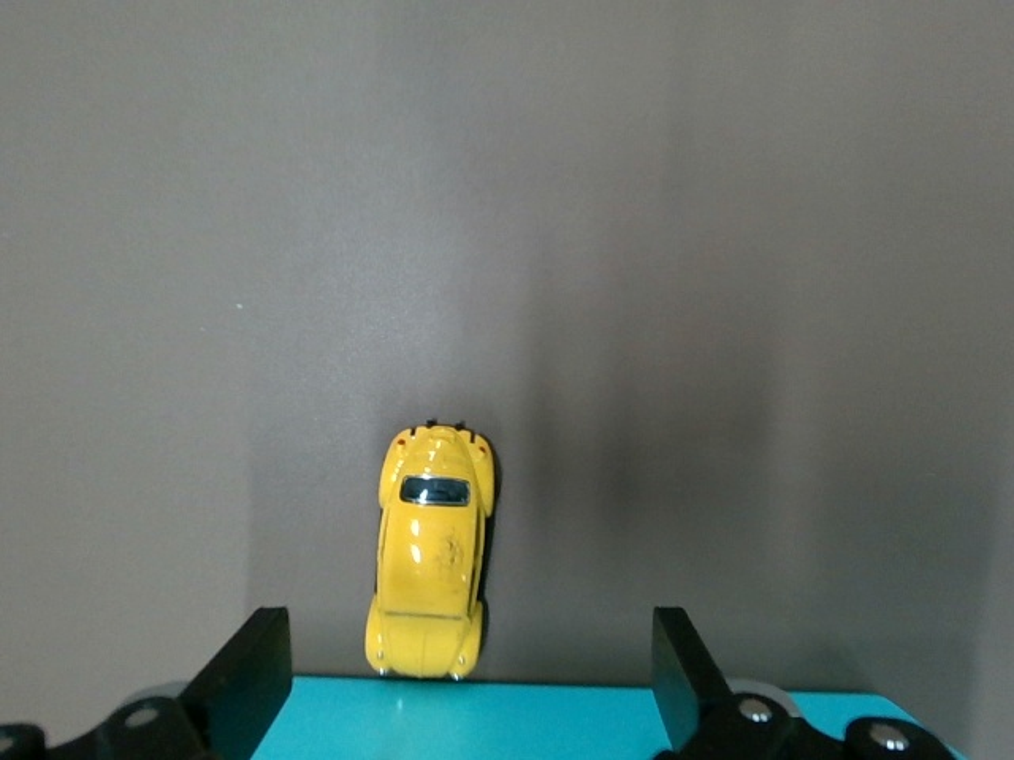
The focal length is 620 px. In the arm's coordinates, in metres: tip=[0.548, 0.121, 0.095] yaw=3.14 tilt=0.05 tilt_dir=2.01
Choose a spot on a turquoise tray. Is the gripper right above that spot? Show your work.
Turquoise tray: pixel (476, 721)
Going straight down, the gripper lands at: (481, 518)
Offset right in the image ~ -0.004 m
Offset up in the image ~ -0.079 m
Image right, in the arm's axes = (cos(yaw), sin(yaw)) = (cos(3.14), sin(3.14)) = (-1.000, 0.002)
Image up, in the arm's axes = (-sin(yaw), cos(yaw)) = (-0.002, -1.000)
Move = offset right * image right + offset up * image up = -0.004 * (-1.000, 0.002) + (-0.079) * (-0.002, -1.000) = (0.004, 0.079) m
New position = tip + move = (0.548, 0.121) + (0.004, 0.079) = (0.552, 0.200) m
Length of the move = sqrt(0.004**2 + 0.079**2) = 0.079 m
Lined up (within 0.02 m)? 0.079 >= 0.02, so no
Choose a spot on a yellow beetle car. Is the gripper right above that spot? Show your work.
Yellow beetle car: pixel (428, 551)
Going straight down, the gripper lands at: (481, 518)
Offset right in the image ~ -0.020 m
Offset up in the image ~ -0.010 m
Image right, in the arm's axes = (cos(yaw), sin(yaw)) = (cos(3.14), sin(3.14)) = (-1.000, 0.002)
Image up, in the arm's axes = (-sin(yaw), cos(yaw)) = (-0.002, -1.000)
Move = offset right * image right + offset up * image up = -0.020 * (-1.000, 0.002) + (-0.010) * (-0.002, -1.000) = (0.020, 0.010) m
New position = tip + move = (0.548, 0.121) + (0.020, 0.010) = (0.568, 0.131) m
Length of the move = sqrt(0.020**2 + 0.010**2) = 0.022 m
Lined up (within 0.02 m)? 0.022 >= 0.02, so no
